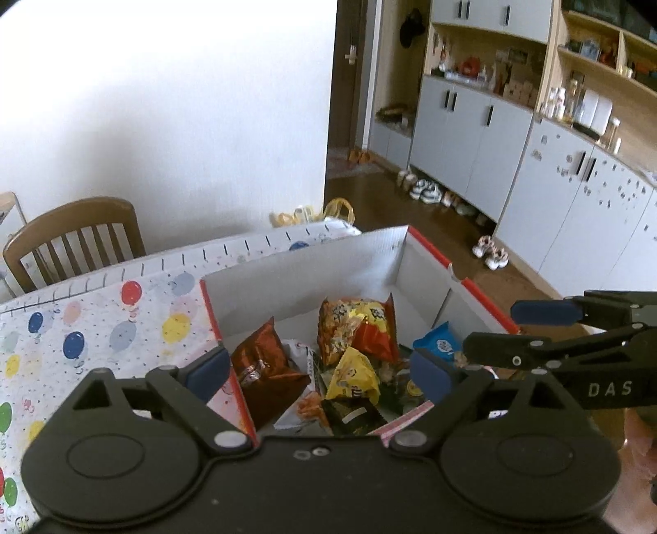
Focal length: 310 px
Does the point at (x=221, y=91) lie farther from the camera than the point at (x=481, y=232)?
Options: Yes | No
No
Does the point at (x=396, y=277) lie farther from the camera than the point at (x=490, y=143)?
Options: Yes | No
No
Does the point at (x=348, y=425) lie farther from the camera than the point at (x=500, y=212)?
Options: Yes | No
No
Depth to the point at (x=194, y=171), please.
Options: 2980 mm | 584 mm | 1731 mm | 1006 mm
1006 mm
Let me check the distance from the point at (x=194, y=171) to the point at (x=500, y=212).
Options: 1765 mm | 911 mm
1765 mm
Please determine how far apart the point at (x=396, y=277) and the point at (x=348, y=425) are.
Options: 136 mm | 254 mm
254 mm
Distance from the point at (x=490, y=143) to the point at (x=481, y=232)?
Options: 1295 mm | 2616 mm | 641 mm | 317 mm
641 mm
